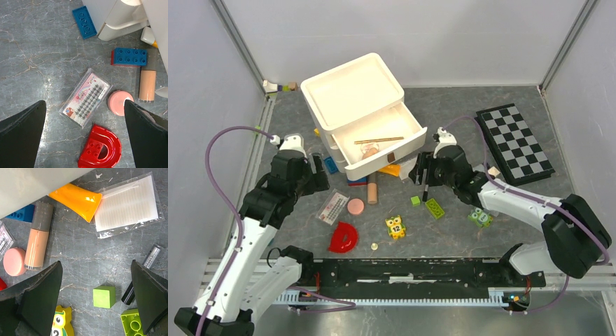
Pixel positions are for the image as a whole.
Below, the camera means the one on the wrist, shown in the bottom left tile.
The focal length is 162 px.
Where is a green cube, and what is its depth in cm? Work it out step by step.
Position in the image: (104, 296)
Edges: (104, 285), (104, 308)
Size in the image = 308 - 285 = 23 px
True size: about 3.0 cm
Depth = focal length * true size / size in the image = 162 * 3.0 / 23 = 21.1 cm
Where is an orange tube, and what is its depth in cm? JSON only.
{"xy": [77, 199], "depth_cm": 25.0}
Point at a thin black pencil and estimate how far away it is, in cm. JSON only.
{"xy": [129, 295], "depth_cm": 21.8}
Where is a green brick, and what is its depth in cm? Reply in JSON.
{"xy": [131, 325], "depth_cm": 20.7}
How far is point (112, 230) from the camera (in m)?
0.241
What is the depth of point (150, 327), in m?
0.095
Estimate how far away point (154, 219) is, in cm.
21.5
